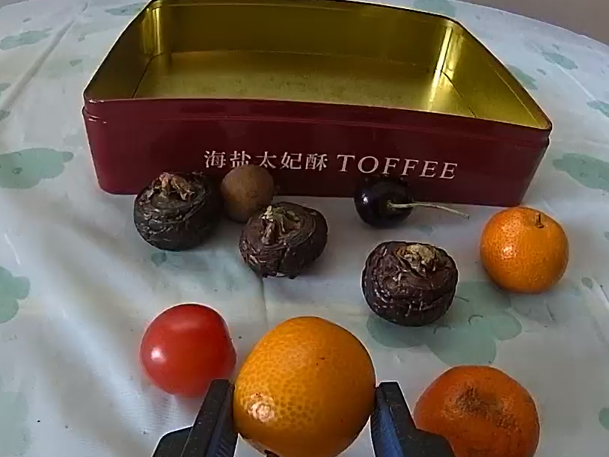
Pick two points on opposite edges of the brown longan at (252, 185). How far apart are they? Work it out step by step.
Actual size ~ 2.5 cm
Edge pixels: (224, 206), (270, 172)
Size in the image = sqrt((270 - 224)**2 + (206 - 172)**2) = 57 px
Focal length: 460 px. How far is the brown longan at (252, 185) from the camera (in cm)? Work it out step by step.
Depth = focal length * actual size / size in the image = 460 * 2.5 / 57 = 20.2 cm
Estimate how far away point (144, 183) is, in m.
0.208
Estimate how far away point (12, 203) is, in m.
0.202
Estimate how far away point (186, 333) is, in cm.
13.9
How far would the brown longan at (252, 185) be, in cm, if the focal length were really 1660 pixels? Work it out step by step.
Depth = focal length * actual size / size in the image = 1660 * 2.5 / 57 = 72.8 cm
